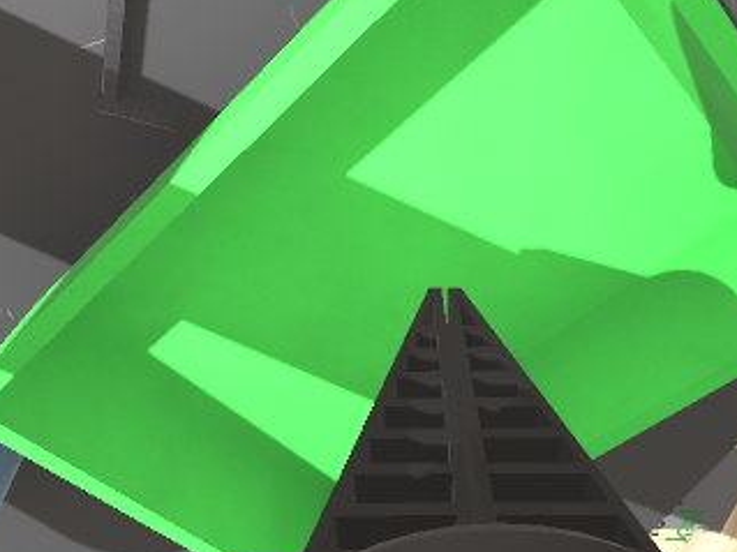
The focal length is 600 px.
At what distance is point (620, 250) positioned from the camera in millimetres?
183

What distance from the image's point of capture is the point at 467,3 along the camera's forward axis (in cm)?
14.4

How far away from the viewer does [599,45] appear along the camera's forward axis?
14.9 cm

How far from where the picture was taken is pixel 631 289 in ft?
0.618

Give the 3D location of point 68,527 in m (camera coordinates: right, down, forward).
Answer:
(-0.125, 0.104, 0.268)

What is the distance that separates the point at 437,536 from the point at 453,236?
12.6 centimetres

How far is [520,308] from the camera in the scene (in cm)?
19.6

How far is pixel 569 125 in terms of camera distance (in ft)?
0.529

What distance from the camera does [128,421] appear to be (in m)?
0.197

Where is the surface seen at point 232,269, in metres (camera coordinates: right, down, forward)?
(-0.042, -0.003, 0.190)

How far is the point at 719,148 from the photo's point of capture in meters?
0.164

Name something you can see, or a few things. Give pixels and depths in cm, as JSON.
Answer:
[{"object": "tray", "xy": [444, 183], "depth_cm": 17.2}]
